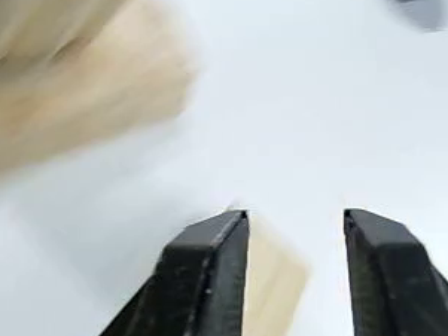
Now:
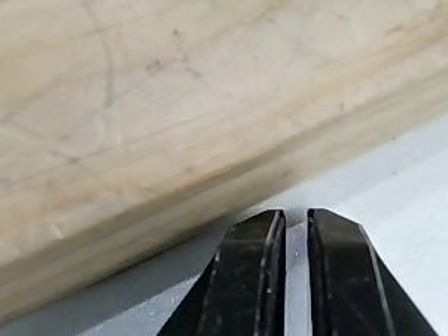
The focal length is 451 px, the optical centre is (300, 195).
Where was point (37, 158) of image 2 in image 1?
out of view
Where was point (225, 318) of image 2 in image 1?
on the gripper
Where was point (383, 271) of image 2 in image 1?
on the gripper
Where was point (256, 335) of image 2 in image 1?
on the gripper
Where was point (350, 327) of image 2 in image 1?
on the gripper
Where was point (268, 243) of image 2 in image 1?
on the gripper
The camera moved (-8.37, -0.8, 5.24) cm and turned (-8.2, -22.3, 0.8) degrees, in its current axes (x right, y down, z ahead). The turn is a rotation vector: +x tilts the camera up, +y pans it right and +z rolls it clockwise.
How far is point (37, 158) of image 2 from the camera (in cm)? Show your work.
Match in image 1: out of view, so can't triangulate
Depth by eye ~ 7.2 cm
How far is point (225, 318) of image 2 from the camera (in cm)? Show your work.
Match in image 1: it moves with the camera, so can't triangulate
Depth by eye ~ 6.2 cm
